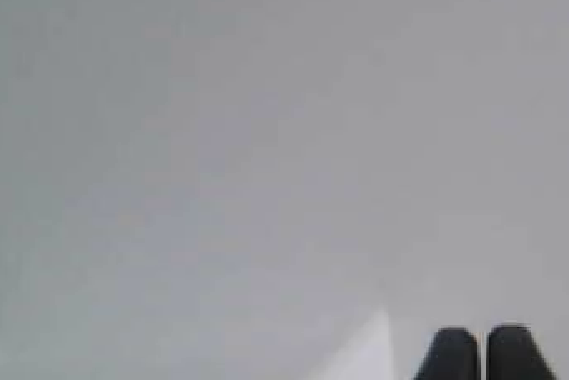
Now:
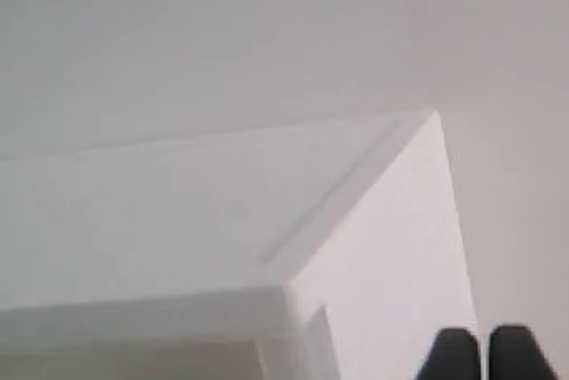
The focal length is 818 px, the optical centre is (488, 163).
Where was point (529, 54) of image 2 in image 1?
[454, 265]
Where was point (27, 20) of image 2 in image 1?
[67, 206]
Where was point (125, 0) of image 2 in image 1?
[151, 198]
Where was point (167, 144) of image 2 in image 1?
[157, 313]
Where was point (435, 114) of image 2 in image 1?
[378, 304]
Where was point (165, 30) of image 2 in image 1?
[178, 223]
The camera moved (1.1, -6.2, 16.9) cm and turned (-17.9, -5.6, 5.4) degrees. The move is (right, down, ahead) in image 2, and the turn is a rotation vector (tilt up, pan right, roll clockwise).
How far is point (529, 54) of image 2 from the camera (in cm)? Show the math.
Same point in image 1: (454, 265)
Lens distortion: small
Corrected for the turn = (454, 265) rotated by (17.9, 5.6, -5.4) degrees = (532, 6)
Disparity in y = 6 - 54 = -48 px
Pixels from centre = 6 - 163 = -157 px
Depth = (focal length * move down - pixels from centre * move ahead) / disparity = (818 * (-6.2) - (-157) * 16.9) / (-48) = (-5071.6 - (-2653.3)) / (-48) = -2418.3 / (-48) = 50.4 cm
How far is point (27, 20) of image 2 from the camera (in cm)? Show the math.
Same point in image 1: (67, 206)
Lens distortion: too large to triangulate
Estimated depth: about 54.6 cm
